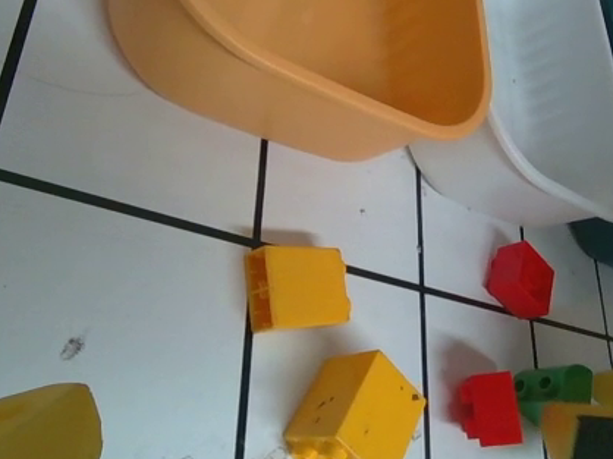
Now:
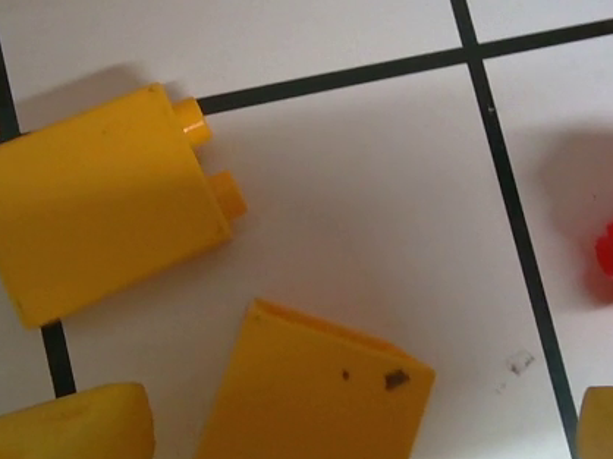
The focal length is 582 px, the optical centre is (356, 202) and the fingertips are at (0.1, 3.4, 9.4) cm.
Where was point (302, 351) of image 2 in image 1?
[390, 372]
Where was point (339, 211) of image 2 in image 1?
[366, 334]
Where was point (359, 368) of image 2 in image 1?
[406, 387]
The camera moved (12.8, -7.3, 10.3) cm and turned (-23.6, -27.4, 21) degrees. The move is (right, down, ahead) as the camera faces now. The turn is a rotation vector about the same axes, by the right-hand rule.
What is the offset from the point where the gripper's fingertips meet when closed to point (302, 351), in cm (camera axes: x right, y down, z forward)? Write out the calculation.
In image 1: (390, 372)
Lens distortion: small
With the camera's turn undone = (390, 372) rotated by (23.6, 27.4, -21) degrees = (718, 51)
Disparity in x = 718 - 302 = 416 px
Pixels from centre = 718 - 356 = 362 px
Depth = (focal length · move right - pixels from centre · move ahead) / disparity = (582 · 12.8 - 362 · 10.3) / 416 = (7449.6 - 3728.6) / 416 = 3721 / 416 = 8.9 cm
Right of the camera = (x - centre x) · depth / focal length = (302 - 356) · 8.9 / 582 = -0.8 cm
Down from the camera = (y - centre y) · depth / focal length = (351 - 202) · 8.9 / 582 = 2.3 cm
Offset = (right, down, depth) - fingertips = (-0.8, 2.3, 8.9) - (0.1, 3.4, 9.4) = (-0.9, -1.1, -0.5) cm
Is that point where the fingertips would close? maybe
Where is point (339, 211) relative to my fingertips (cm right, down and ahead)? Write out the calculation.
In image 1: (366, 334)
Lens distortion: small
With the camera's turn undone = (366, 334) rotated by (23.6, 27.4, -21) degrees = (676, 21)
Disparity in x = 676 - 339 = 337 px
Pixels from centre = 676 - 356 = 320 px
Depth = (focal length · move right - pixels from centre · move ahead) / disparity = (582 · 12.8 - 320 · 10.3) / 337 = (7449.6 - 3296) / 337 = 4153.6 / 337 = 12.3 cm
Right of the camera = (x - centre x) · depth / focal length = (339 - 356) · 12.3 / 582 = -0.4 cm
Down from the camera = (y - centre y) · depth / focal length = (211 - 202) · 12.3 / 582 = 0.2 cm
Offset = (right, down, depth) - fingertips = (-0.4, 0.2, 12.3) - (0.1, 3.4, 9.4) = (-0.5, -3.2, 2.9) cm
Is that point where the fingertips would close? no
